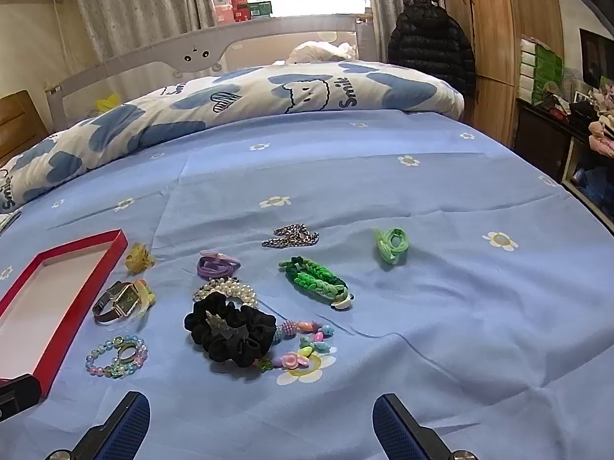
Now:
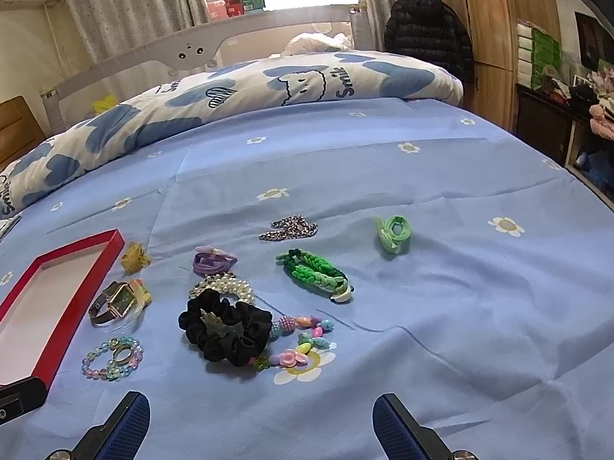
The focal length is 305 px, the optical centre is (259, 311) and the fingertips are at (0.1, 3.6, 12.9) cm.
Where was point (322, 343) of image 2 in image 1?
[322, 347]
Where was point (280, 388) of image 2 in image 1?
[283, 389]
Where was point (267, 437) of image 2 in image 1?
[268, 434]
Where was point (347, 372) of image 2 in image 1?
[346, 375]
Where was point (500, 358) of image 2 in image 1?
[491, 365]
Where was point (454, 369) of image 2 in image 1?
[446, 374]
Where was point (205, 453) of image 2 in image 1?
[208, 448]
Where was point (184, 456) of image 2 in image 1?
[187, 451]
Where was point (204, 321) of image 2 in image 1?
[209, 322]
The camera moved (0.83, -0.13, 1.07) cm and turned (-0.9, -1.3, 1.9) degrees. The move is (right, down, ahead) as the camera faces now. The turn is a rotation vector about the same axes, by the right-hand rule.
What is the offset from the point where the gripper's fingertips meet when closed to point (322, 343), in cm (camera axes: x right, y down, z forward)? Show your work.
Same point in image 1: (322, 347)
Lens distortion: small
Corrected for the turn = (322, 347) rotated by (0.9, 1.3, -1.9) degrees = (330, 340)
Disparity in x = 330 - 322 = 8 px, too small to triangulate
Depth by eye: about 22.6 cm
Right of the camera = (x - centre x) * depth / focal length = (322 - 259) * 22.6 / 305 = 4.7 cm
Down from the camera = (y - centre y) * depth / focal length = (343 - 311) * 22.6 / 305 = 2.4 cm
From the fingertips = (right, down, depth) - fingertips = (4.7, 2.4, 22.6) - (0.1, 3.6, 12.9) = (4.6, -1.2, 9.7) cm
Is that point where the fingertips would close? no
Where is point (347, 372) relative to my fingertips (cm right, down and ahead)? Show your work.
Same point in image 1: (346, 375)
Lens distortion: small
Corrected for the turn = (346, 375) rotated by (0.9, 1.3, -1.9) degrees = (355, 367)
Disparity in x = 355 - 347 = 8 px, too small to triangulate
Depth by eye: about 19.7 cm
Right of the camera: about 6.0 cm
Down from the camera: about 4.1 cm
From the fingertips = (right, down, depth) - fingertips = (6.0, 4.1, 19.7) - (0.1, 3.6, 12.9) = (5.9, 0.5, 6.8) cm
Is that point where the fingertips would close? no
